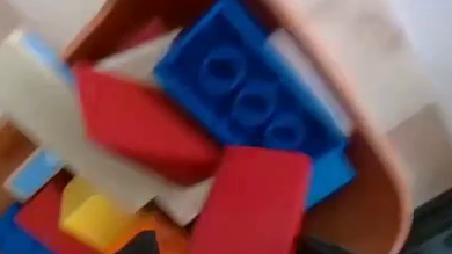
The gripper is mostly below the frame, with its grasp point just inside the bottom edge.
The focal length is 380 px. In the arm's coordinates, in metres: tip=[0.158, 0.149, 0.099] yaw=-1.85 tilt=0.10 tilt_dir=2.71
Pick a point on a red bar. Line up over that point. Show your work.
Red bar: at (240, 245)
Going straight down, the gripper lands at: (233, 246)
Error right in the image ≈ 0.001 m
Error up in the image ≈ 0.002 m
Image right, in the arm's axes = (cos(yaw), sin(yaw)) = (cos(-1.85), sin(-1.85)) = (-0.276, -0.961)
Image up, in the arm's axes = (-sin(yaw), cos(yaw)) = (0.961, -0.276)
Move = error right * image right + error up * image up = 0.001 * (-0.276, -0.961) + 0.002 * (0.961, -0.276) = (0.002, -0.002) m
Goal = tip + move = (0.158, 0.149) + (0.002, -0.002) = (0.160, 0.147) m
Length of the move = sqrt(0.002^2 + (-0.002)^2) = 0.003 m
Lined up before the move (within 0.02 m)? 0.003 < 0.02, so yes
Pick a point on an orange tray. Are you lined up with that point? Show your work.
Orange tray: at (365, 175)
Going straight down, the gripper lands at: (233, 246)
Error right in the image ≈ 0.057 m
Error up in the image ≈ 0.001 m
Image right, in the arm's axes = (cos(yaw), sin(yaw)) = (cos(-1.85), sin(-1.85)) = (-0.276, -0.961)
Image up, in the arm's axes = (-sin(yaw), cos(yaw)) = (0.961, -0.276)
Move = error right * image right + error up * image up = 0.057 * (-0.276, -0.961) + 0.001 * (0.961, -0.276) = (-0.015, -0.055) m
Goal = tip + move = (0.158, 0.149) + (-0.015, -0.055) = (0.143, 0.094) m
Length of the move = sqrt((-0.015)^2 + (-0.055)^2) = 0.057 m
Lined up (within 0.02 m)? 0.057 >= 0.02, so no
